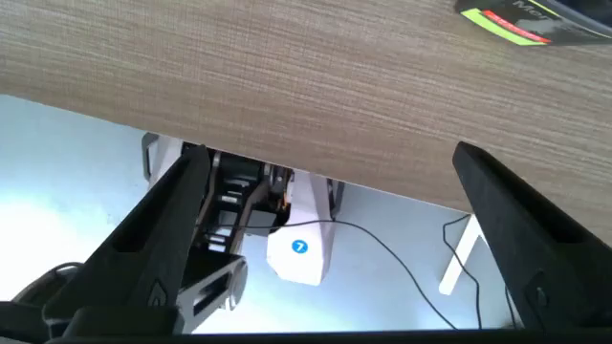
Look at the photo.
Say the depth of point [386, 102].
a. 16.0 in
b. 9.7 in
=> b
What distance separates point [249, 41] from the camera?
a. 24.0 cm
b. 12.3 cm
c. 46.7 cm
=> a
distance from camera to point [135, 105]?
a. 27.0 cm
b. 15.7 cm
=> a
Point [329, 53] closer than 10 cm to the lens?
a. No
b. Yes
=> a
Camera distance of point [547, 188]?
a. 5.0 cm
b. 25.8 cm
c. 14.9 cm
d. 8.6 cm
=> b
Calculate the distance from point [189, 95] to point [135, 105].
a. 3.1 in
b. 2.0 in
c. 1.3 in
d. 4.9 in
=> b
